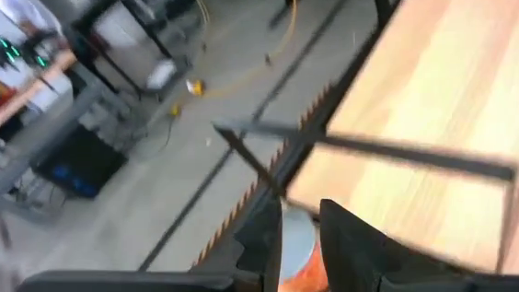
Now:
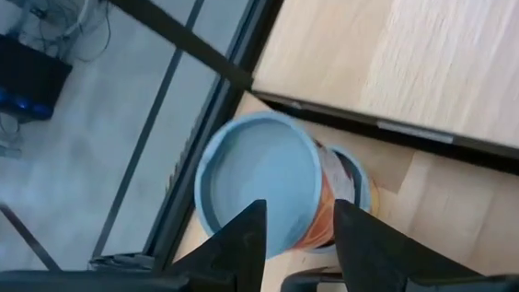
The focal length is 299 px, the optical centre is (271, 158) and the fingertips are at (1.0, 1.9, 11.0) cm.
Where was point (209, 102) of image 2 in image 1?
[246, 202]
